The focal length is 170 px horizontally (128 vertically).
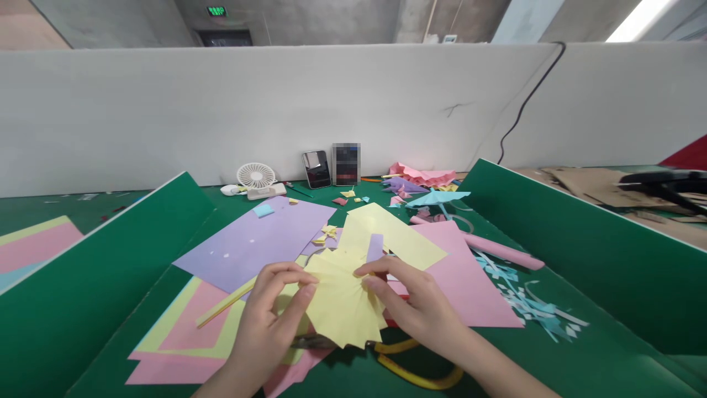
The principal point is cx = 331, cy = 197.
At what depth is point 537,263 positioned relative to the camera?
287mm

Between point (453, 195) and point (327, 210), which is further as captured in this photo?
point (327, 210)

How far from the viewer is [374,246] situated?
0.341 m

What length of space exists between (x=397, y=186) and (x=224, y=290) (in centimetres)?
50.8

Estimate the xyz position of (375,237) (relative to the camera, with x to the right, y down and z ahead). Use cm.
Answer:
(9.0, 10.9, 35.8)

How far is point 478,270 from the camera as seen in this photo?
295 millimetres

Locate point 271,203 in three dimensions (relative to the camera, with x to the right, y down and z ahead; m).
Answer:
(-0.170, 0.024, 0.486)

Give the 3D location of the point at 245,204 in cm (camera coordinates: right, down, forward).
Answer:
(-24.7, 2.7, 49.2)

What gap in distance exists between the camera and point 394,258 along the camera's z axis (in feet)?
0.580

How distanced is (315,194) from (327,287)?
0.372 metres

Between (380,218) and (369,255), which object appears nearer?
(369,255)

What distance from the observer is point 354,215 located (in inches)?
16.09

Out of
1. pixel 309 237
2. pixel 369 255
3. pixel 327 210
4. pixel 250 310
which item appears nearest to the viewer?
pixel 250 310

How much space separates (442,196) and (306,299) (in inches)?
14.15

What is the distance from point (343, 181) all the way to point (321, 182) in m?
0.104

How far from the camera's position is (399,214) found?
436 mm

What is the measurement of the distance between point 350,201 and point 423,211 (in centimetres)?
19.0

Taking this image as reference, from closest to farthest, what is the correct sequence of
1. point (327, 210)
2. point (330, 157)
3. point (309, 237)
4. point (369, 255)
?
1. point (369, 255)
2. point (309, 237)
3. point (327, 210)
4. point (330, 157)

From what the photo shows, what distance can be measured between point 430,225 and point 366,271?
0.265 metres

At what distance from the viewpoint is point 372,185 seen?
21.96 inches

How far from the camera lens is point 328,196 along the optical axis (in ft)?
1.672

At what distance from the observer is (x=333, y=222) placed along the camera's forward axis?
409 mm
